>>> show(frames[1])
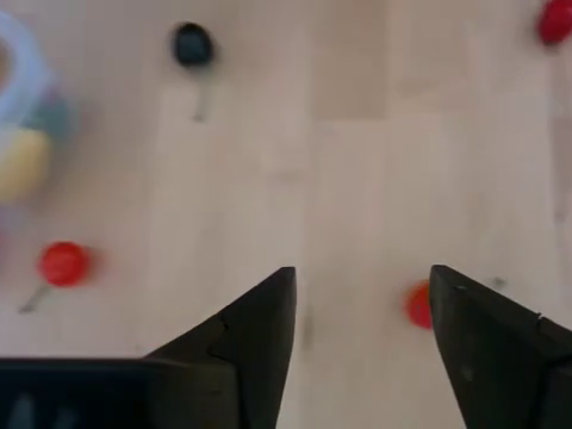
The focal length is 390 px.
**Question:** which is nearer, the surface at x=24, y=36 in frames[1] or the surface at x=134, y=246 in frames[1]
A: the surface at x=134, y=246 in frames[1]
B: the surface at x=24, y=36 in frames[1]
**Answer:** B

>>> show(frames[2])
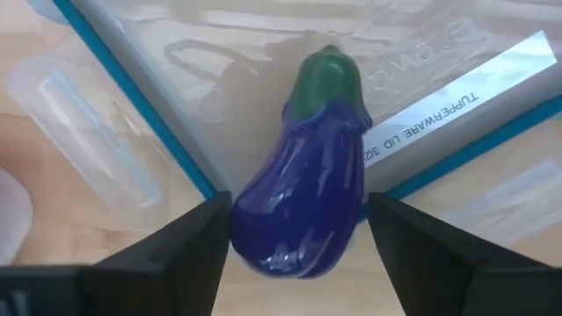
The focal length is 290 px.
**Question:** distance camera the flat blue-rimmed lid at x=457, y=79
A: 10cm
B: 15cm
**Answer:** A

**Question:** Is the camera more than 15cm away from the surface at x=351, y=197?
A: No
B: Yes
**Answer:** A

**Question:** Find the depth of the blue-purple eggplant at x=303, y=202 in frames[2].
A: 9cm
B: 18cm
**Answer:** A

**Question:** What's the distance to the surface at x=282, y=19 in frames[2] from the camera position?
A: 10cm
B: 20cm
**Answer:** A

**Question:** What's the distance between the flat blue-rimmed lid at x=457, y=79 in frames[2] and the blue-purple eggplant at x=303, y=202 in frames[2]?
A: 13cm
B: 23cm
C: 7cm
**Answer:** C

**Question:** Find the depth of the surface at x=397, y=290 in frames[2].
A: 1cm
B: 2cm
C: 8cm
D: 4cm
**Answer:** C

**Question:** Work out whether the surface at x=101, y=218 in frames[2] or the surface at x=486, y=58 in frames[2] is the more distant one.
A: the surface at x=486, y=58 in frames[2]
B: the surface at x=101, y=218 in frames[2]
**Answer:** B

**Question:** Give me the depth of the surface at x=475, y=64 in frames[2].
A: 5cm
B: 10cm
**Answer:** B

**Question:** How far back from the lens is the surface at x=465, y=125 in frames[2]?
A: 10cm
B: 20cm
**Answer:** A

